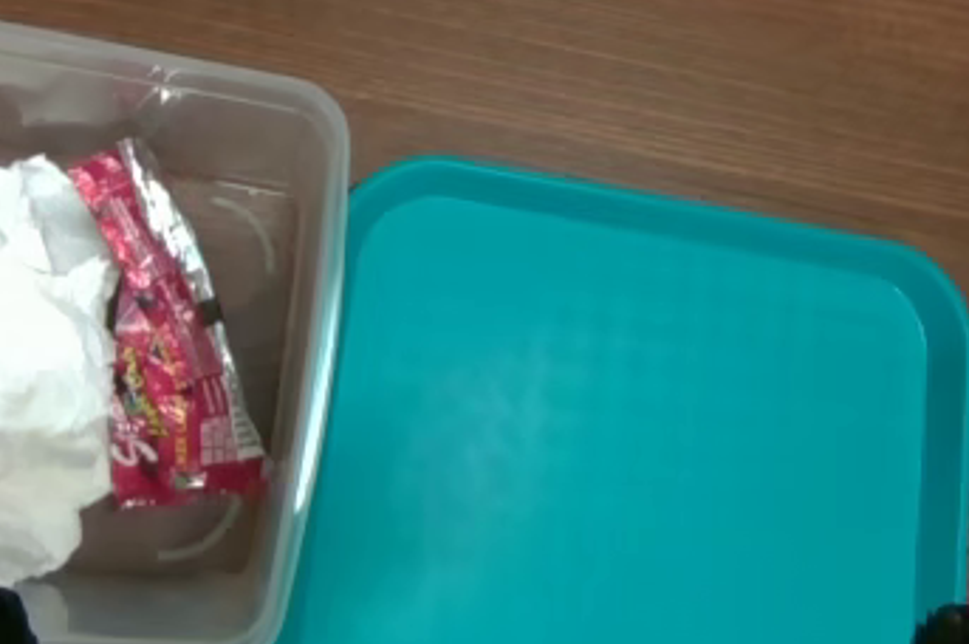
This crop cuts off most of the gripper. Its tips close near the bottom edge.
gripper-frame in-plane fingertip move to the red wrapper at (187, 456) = left: 11.0 centimetres and down: 12.9 centimetres
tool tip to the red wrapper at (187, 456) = 27.7 centimetres
